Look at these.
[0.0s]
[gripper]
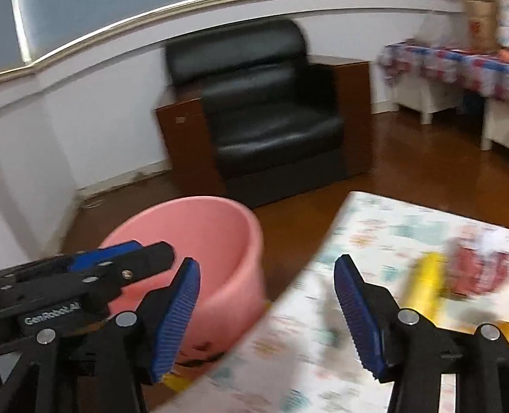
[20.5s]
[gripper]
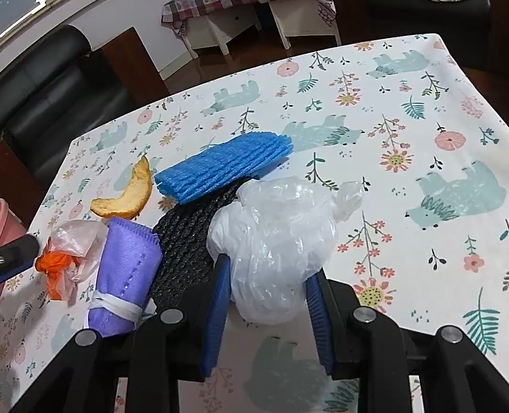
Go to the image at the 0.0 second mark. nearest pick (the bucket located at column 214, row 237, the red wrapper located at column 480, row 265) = The red wrapper
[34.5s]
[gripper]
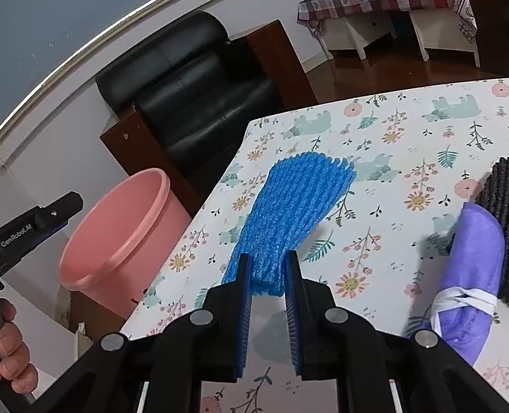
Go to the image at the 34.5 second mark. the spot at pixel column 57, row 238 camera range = 166.3 centimetres
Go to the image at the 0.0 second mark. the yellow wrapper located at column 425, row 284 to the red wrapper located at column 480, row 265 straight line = 6.4 centimetres
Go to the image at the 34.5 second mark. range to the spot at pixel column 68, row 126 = 151.4 centimetres
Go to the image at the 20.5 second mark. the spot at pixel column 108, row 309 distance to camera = 14.4 centimetres
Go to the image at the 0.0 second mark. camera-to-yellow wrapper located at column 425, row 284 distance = 23.3 centimetres
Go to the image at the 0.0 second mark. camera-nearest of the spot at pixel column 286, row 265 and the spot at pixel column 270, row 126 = The spot at pixel column 286, row 265
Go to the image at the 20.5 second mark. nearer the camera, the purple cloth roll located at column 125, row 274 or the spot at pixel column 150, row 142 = The purple cloth roll located at column 125, row 274
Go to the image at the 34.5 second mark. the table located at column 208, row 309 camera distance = 8.6 centimetres
